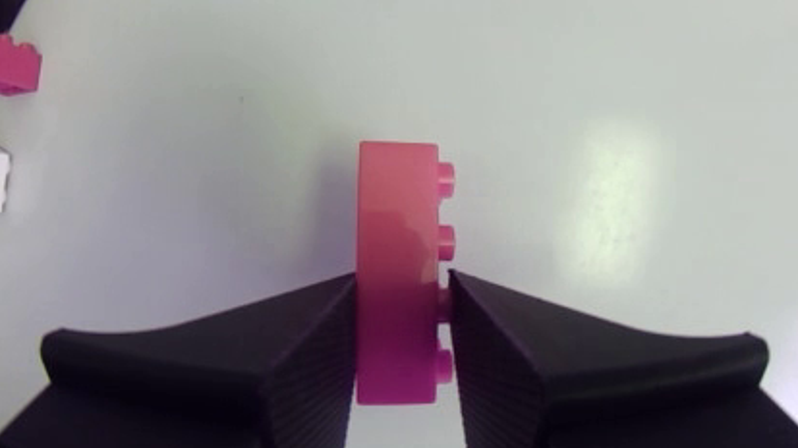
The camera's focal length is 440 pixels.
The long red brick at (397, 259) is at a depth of 0.119 meters.
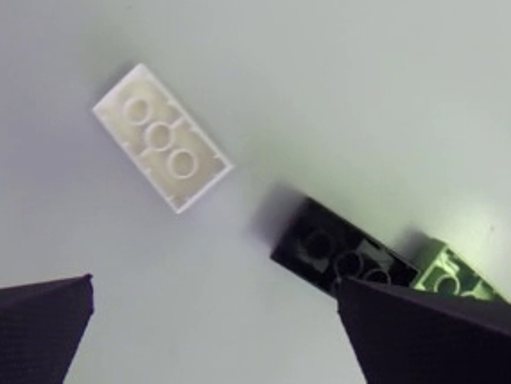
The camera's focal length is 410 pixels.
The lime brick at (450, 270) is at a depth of 0.165 meters.
